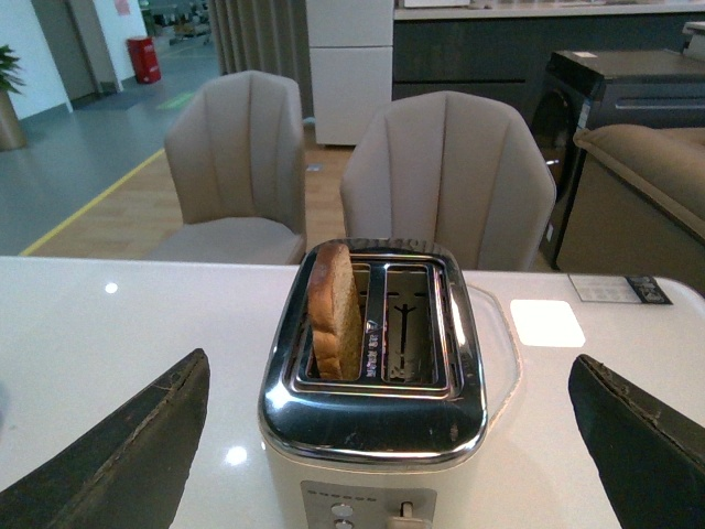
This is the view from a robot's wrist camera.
1. What's the approach-axis offset to the bread at 333,312 from the fingertips, in centimetres?
approx. 19 centimeters
2. Find the left/right offset of the bread at 333,312 relative to the tips of the gripper. I need it in centimetres.
left 2 centimeters
3. how much further forward from the jaw tips to the toaster at 375,442
I need it in centimetres.
approx. 10 centimeters
